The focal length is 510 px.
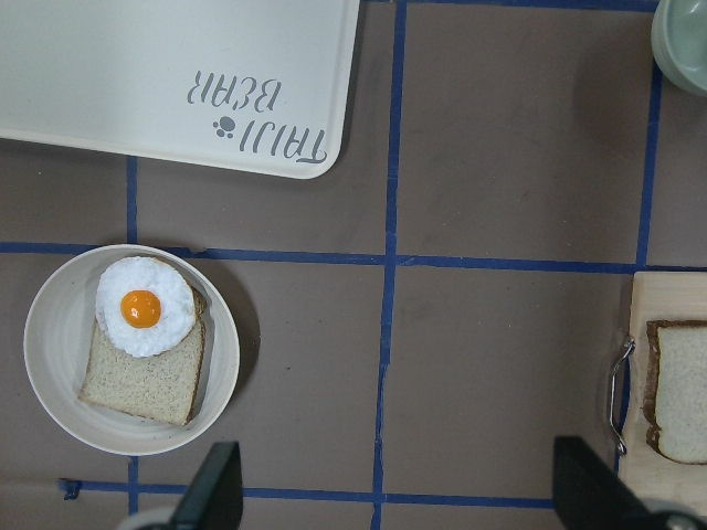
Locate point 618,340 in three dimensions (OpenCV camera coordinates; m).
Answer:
(0.252, 0.073, 0.494)

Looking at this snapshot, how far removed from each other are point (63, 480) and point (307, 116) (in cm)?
43.5

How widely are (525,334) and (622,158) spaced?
0.186 meters

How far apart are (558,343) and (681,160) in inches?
8.04

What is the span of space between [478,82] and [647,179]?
0.182 m

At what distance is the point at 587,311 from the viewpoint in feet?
1.611

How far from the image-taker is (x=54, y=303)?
47.7cm

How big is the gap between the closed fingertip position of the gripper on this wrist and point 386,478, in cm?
38.4

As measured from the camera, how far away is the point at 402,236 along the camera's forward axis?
19.08 inches

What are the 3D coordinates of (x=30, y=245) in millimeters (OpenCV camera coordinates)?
(-310, -19, 489)

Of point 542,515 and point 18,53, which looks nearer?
point 18,53

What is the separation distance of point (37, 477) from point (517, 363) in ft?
1.617

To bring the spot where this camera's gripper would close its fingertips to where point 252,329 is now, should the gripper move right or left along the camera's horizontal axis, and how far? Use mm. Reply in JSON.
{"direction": "left", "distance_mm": 112}

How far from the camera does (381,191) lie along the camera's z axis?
48.0 centimetres

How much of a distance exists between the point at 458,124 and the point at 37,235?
0.411 meters

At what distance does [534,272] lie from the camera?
1.599 feet

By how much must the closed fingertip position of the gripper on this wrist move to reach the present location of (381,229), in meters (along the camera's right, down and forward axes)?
(0.013, -0.092, 0.324)

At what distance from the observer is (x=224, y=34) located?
1.522 feet

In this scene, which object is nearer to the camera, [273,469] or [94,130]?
[94,130]

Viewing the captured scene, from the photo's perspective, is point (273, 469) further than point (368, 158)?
Yes

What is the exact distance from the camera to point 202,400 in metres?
0.497

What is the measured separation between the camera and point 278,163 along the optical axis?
0.476 m

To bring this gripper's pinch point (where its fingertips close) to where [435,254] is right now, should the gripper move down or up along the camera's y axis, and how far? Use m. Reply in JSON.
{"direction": "up", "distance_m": 0.068}

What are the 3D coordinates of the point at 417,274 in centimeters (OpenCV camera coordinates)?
(5.8, 0.9, 48.8)

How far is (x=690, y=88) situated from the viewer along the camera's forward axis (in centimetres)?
44.1
